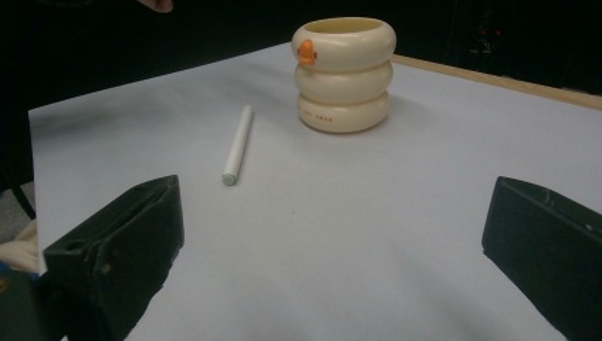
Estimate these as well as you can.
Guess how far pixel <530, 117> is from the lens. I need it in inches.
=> About 13.0 inches
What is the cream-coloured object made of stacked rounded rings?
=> A cup or pen holder
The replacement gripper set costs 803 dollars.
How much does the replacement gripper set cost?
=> 803 dollars
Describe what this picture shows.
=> A white, pen-like stick and a cream ringed cup with an orange beak-like detail sit on a white tabletop, with two dark gripper fingers at the edges.
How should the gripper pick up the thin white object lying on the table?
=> Grip gently across its middle
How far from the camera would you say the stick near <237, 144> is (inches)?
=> About 12.4 inches
